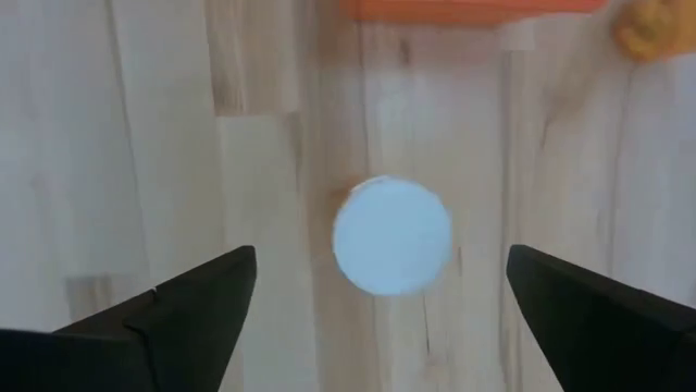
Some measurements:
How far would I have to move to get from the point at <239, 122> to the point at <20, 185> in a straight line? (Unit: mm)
116 millimetres
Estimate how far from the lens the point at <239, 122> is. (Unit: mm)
185 millimetres
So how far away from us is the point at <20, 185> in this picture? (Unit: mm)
179 millimetres
